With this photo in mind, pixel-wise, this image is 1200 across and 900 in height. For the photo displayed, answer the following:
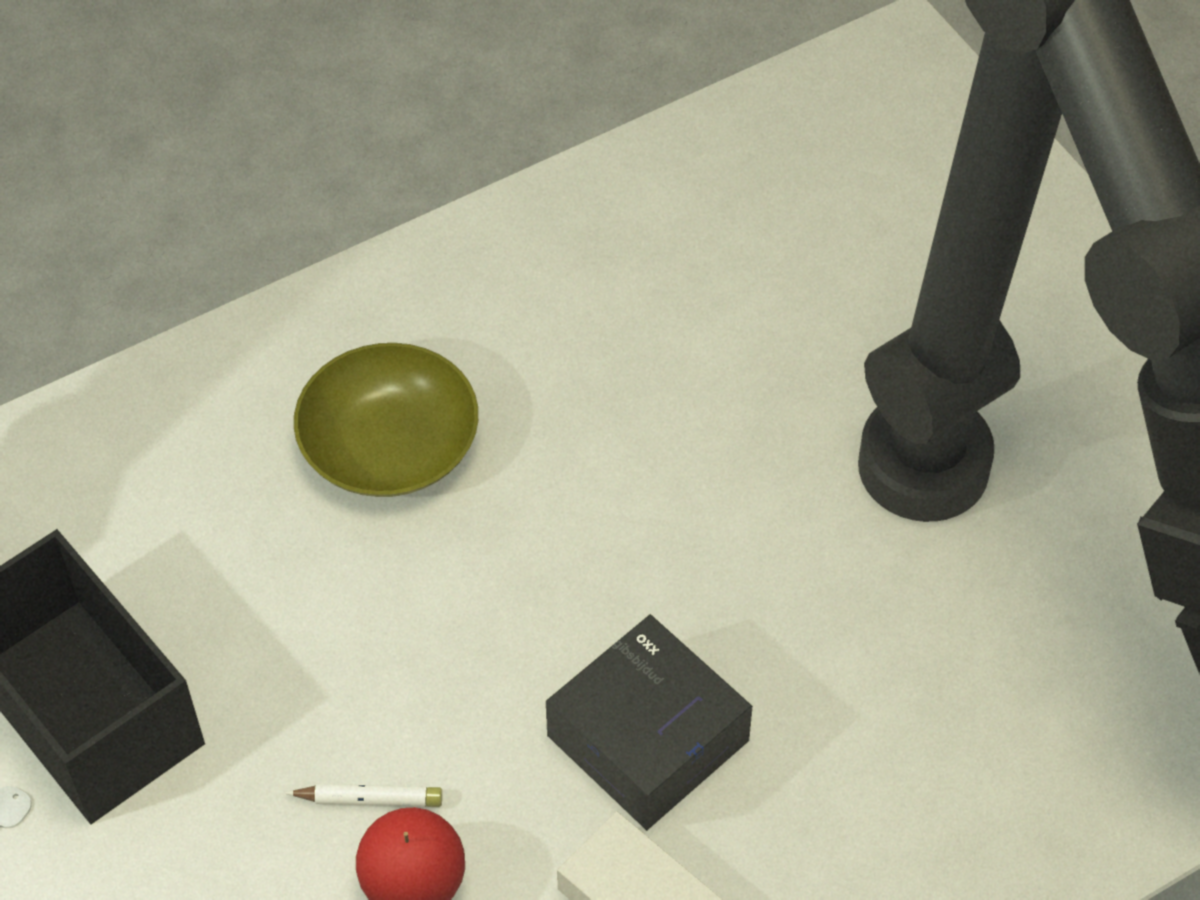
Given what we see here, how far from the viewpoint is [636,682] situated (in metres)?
1.50

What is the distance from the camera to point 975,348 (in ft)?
4.88

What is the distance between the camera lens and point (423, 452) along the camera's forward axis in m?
1.65

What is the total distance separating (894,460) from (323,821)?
0.44 meters

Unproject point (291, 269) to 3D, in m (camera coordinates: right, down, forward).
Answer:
(-0.357, -0.209, 2.804)

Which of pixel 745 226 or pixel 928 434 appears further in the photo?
pixel 745 226

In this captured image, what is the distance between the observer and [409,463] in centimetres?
164.8

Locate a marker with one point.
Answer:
[371,795]

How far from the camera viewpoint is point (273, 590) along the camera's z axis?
159.7cm

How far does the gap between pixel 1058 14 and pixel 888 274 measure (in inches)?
21.67

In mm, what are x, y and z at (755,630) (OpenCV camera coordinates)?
(101, 117, 1578)

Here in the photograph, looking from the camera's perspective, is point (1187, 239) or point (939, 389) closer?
point (1187, 239)

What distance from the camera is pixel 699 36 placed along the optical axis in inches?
118.40

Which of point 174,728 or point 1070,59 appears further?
point 174,728

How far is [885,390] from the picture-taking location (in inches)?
61.04

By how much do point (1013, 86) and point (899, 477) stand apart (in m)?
0.39

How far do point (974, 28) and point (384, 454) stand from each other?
1.58 meters

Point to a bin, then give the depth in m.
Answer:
(87,681), 1.556 m

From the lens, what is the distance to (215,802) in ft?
4.96
